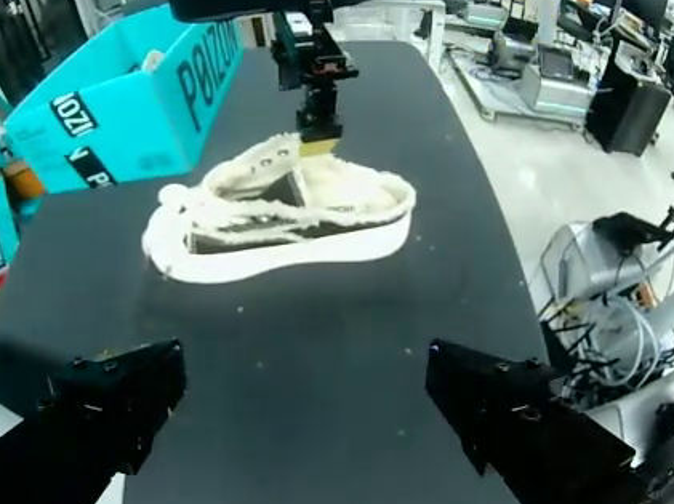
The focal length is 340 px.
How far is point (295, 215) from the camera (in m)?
0.25
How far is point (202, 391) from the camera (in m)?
0.26
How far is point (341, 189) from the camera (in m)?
0.33
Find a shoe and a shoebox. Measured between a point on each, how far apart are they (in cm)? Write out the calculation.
Shoe: pixel (271, 210), depth ≈ 24.4 cm
Shoebox: pixel (108, 122), depth ≈ 34.6 cm
Gap in the image plane ≈ 25.0 cm
Depth gap = 34.6 - 24.4 = 10.2 cm
Total distance = √(gap in the image plane² + depth gap²) = √(25.0² + 10.2²) = 27.0 cm
